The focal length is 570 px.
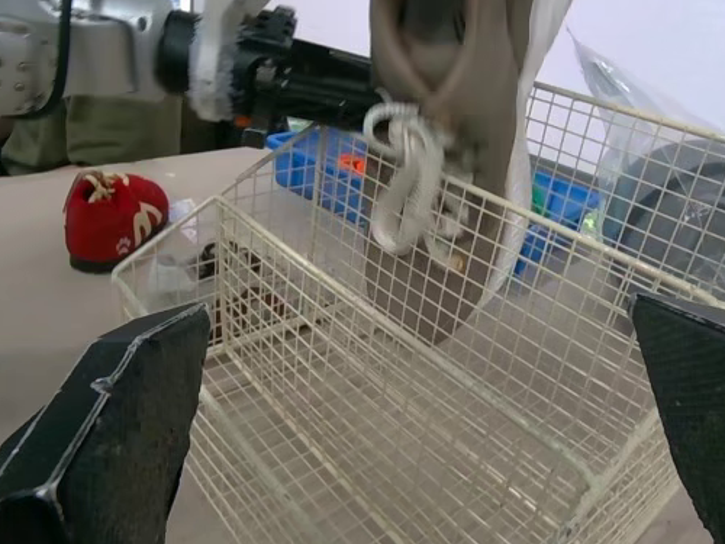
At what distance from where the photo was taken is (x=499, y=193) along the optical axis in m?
0.258

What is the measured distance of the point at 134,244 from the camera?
0.505m

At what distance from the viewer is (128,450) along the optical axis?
70 mm

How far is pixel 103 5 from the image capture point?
0.937ft

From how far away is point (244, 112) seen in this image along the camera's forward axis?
30.0 cm

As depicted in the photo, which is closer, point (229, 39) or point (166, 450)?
point (166, 450)

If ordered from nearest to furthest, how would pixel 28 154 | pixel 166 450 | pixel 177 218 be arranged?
pixel 166 450, pixel 177 218, pixel 28 154

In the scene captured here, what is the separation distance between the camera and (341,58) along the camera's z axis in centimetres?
29.1

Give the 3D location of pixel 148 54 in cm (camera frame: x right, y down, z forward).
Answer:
(-11.3, -11.5, 29.7)

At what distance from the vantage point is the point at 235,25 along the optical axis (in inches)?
10.94

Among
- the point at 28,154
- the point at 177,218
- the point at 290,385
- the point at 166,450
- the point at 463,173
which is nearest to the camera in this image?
the point at 166,450

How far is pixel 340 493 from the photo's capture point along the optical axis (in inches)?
12.29

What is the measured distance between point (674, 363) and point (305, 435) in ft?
0.940

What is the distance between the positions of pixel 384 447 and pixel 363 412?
0.031 metres

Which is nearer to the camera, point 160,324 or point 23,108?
point 160,324

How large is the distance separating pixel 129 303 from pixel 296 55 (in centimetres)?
15.3

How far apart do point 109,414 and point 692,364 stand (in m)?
0.079

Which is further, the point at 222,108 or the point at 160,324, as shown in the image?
the point at 222,108

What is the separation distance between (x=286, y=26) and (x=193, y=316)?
23.7cm

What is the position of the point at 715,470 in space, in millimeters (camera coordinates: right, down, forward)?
(48, 27, 76)

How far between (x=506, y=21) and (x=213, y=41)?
0.479ft

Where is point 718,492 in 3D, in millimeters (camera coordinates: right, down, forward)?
(48, 30, 75)

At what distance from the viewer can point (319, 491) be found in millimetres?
312
